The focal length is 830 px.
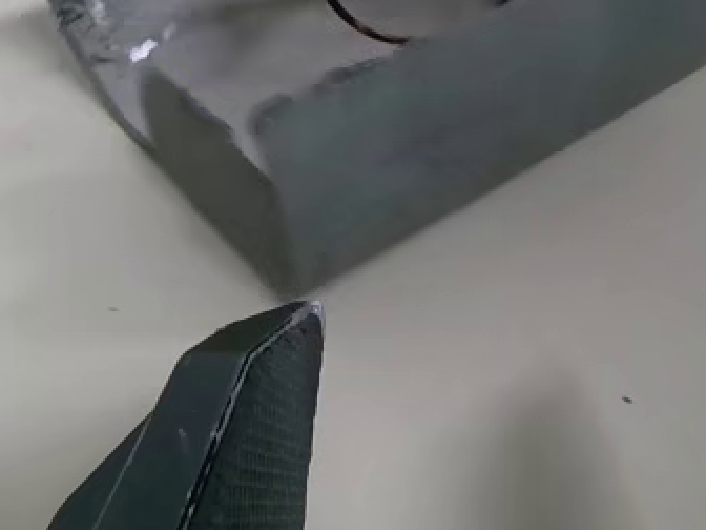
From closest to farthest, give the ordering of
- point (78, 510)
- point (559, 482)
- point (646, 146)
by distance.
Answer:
point (78, 510)
point (559, 482)
point (646, 146)

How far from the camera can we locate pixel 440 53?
15.7cm

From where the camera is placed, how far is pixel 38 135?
0.667 ft

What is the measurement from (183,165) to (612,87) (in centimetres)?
9.6

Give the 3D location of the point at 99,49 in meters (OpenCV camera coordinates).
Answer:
(-0.059, -0.051, 0.204)

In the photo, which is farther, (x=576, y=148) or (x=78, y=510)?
(x=576, y=148)

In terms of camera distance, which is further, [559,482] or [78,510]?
[559,482]

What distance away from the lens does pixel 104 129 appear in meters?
0.204

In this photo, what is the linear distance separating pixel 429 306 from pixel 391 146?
0.032m

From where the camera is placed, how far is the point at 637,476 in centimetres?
13.1

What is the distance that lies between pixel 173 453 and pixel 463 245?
111mm

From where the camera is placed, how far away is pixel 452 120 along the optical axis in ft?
0.527

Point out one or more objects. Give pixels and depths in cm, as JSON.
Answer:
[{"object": "case", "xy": [482, 83], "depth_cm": 16.2}]

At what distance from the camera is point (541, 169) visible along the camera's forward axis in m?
0.186

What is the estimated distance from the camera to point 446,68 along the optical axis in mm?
158

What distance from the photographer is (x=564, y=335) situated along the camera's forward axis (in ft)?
0.501

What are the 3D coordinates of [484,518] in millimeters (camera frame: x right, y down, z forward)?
(21, 40, 129)

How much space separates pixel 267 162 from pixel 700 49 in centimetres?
11.7
